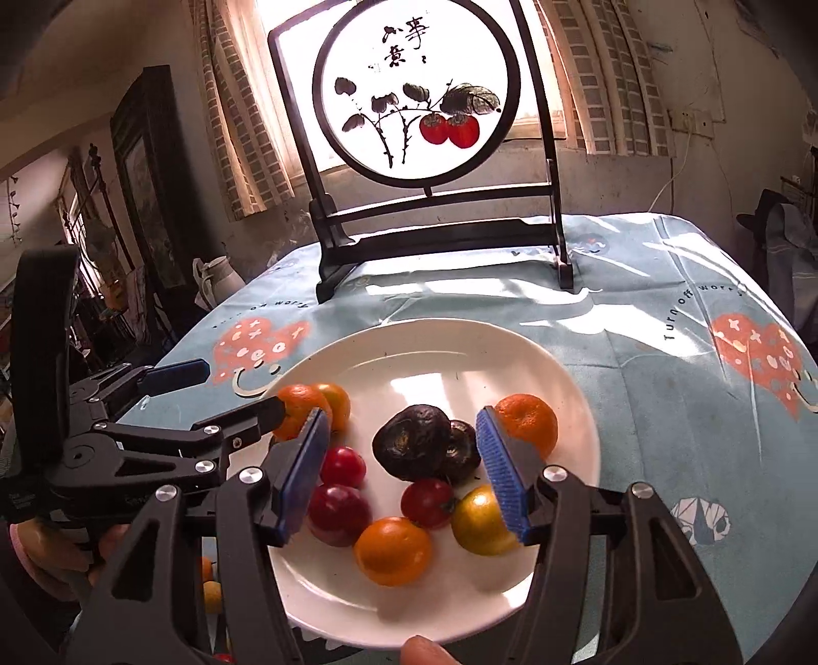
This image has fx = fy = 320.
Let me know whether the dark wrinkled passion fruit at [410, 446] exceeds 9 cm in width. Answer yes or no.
No
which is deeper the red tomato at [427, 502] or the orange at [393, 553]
The red tomato
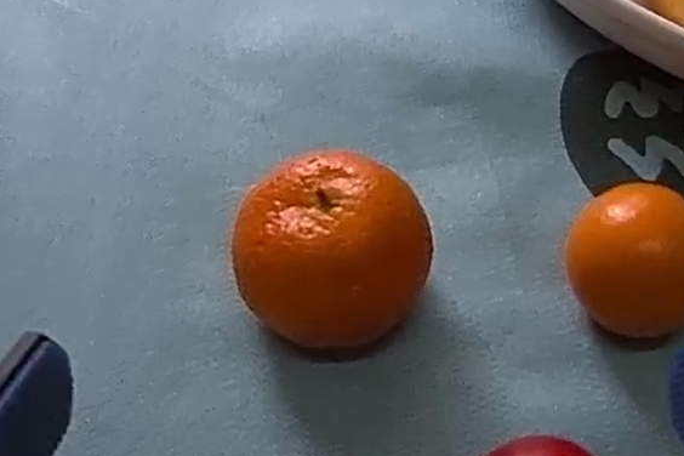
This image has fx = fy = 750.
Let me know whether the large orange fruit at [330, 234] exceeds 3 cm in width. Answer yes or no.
Yes
